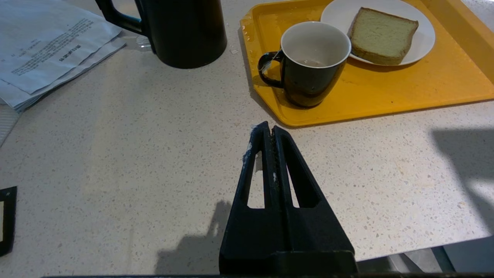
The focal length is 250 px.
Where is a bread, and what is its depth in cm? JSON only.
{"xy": [383, 31], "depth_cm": 44.8}
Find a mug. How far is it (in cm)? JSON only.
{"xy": [311, 56], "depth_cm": 38.3}
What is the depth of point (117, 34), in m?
0.483
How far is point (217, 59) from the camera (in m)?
0.450
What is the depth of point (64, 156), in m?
0.355
